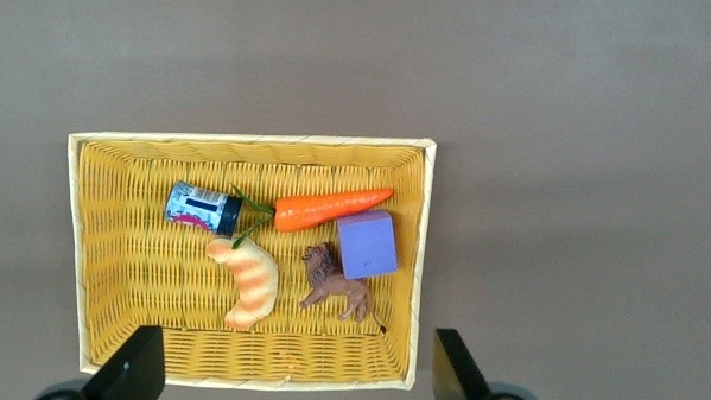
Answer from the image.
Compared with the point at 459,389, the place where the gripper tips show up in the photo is higher.
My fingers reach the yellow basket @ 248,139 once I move 7.5 centimetres left, 5.6 centimetres up and 32.2 centimetres forward.
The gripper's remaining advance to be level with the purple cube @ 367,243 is 33.6 centimetres.
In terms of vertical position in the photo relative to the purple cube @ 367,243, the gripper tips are further down.
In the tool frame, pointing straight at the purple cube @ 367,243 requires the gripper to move down.
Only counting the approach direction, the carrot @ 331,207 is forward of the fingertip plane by 36.7 centimetres.
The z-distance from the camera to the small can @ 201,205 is 51.0 centimetres.
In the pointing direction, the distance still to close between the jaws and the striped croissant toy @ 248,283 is 35.9 centimetres.
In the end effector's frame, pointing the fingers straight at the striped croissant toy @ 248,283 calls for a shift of 8.5 centimetres left and 11.2 centimetres down.
